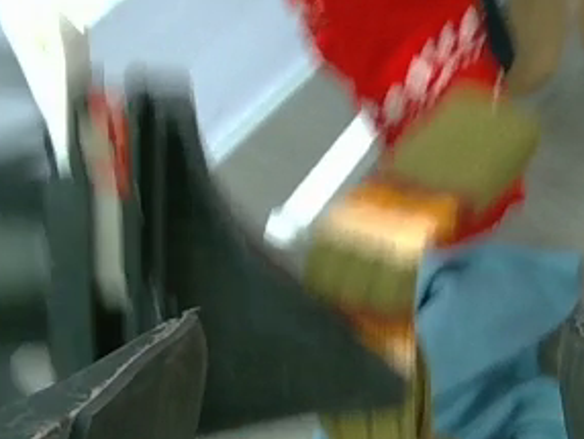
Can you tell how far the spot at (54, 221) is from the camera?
about 0.202 meters

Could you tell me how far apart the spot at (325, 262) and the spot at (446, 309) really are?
about 0.246 meters

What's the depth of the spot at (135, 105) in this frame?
about 0.202 meters

